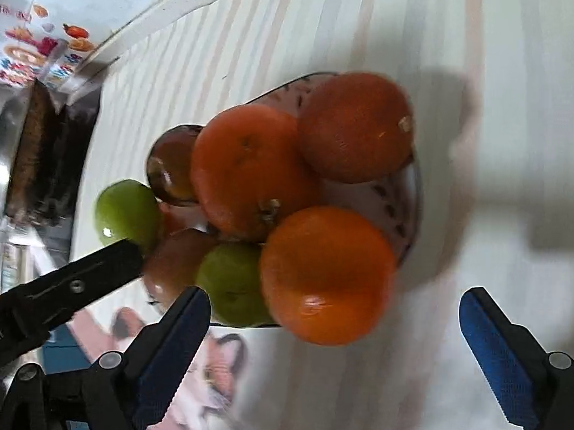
need width of the orange
[mm] Answer: 58
Give me the range from the camera to the orange. [mm] Answer: 129
